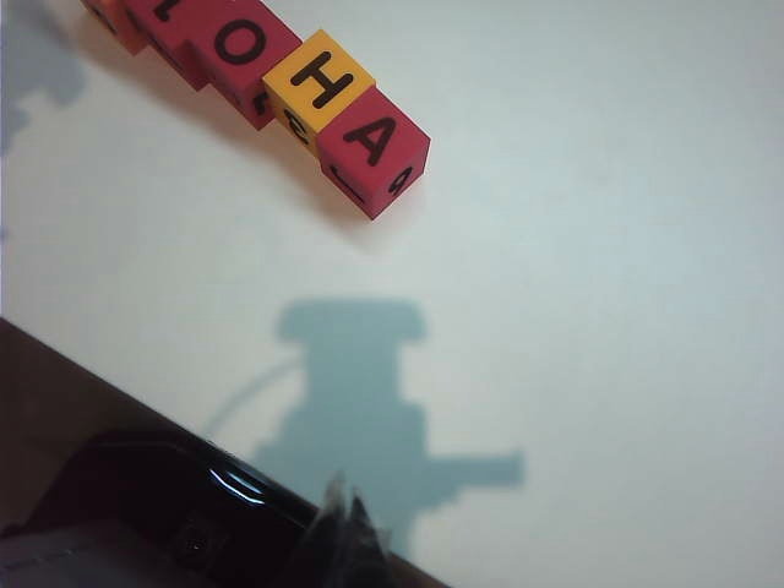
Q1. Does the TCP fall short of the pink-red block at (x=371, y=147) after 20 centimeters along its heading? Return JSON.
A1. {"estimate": true}

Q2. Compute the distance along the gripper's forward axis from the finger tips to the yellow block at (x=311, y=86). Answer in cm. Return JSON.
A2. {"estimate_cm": 29.3}

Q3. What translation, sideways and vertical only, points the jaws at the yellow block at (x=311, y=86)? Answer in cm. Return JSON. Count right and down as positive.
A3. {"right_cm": -5.1, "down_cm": -1.1}

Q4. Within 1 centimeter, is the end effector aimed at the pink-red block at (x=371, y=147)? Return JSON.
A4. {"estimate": false}

